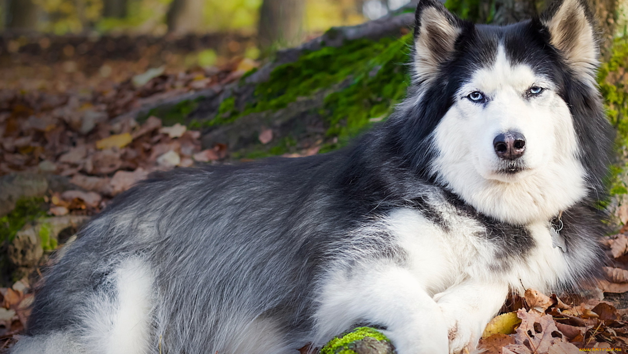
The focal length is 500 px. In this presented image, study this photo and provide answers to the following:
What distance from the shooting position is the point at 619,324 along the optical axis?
2.89m

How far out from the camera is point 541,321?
2.74 meters

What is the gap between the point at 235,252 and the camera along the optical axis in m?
3.38

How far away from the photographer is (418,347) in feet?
7.50

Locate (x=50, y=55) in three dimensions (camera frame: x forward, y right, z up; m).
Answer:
(15.06, -8.01, 3.67)

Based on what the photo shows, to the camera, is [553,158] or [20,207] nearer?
[553,158]

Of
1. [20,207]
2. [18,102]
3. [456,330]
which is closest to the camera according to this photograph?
[456,330]

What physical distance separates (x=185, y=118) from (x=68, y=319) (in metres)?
3.74

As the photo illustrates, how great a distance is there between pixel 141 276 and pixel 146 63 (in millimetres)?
12305

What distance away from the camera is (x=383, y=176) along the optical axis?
309 centimetres

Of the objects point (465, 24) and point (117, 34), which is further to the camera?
point (117, 34)

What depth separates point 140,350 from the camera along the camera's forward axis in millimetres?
3293

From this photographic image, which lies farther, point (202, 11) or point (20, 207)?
point (202, 11)

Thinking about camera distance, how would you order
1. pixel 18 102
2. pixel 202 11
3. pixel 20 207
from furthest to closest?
1. pixel 202 11
2. pixel 18 102
3. pixel 20 207

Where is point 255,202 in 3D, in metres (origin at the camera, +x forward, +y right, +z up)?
(3.44, -0.41, -0.18)

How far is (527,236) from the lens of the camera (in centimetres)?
292

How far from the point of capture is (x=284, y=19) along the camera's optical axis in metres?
10.3

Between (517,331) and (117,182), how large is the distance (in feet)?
14.1

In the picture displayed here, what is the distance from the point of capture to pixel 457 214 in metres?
2.92

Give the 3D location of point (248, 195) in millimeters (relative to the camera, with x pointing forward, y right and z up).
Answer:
(3484, -461, -130)

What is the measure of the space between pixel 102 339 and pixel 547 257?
9.24 feet

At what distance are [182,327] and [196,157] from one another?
108 inches

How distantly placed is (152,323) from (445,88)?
2.48 meters
